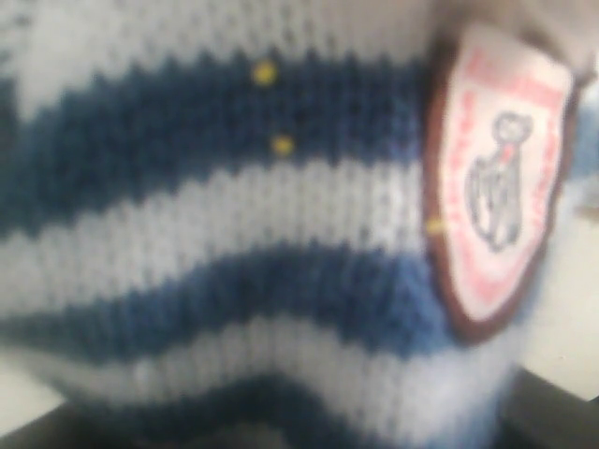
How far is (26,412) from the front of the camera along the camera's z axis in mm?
204

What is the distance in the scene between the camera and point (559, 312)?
0.26 meters

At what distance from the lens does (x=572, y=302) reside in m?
0.26

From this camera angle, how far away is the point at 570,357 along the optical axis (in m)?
0.28

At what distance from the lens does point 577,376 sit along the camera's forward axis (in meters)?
0.28

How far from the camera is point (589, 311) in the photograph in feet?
0.88
